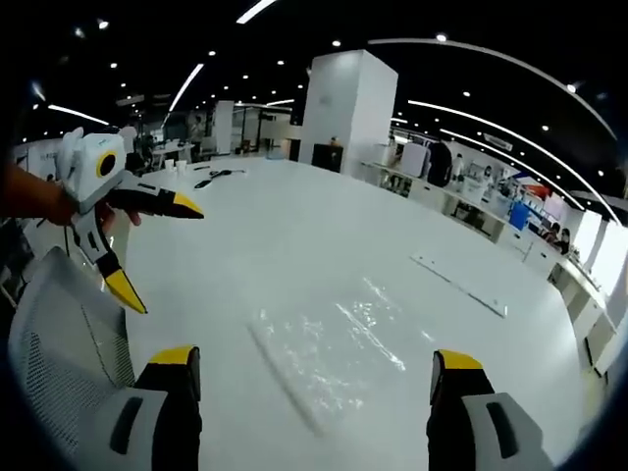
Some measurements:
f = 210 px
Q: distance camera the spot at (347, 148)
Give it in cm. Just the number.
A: 240.3
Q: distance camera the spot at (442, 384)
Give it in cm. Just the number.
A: 6.9
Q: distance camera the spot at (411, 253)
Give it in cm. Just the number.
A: 49.6
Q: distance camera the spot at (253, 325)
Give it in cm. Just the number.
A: 25.9
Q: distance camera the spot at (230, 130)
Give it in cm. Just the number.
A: 495.9
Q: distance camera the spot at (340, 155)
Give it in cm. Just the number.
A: 248.0
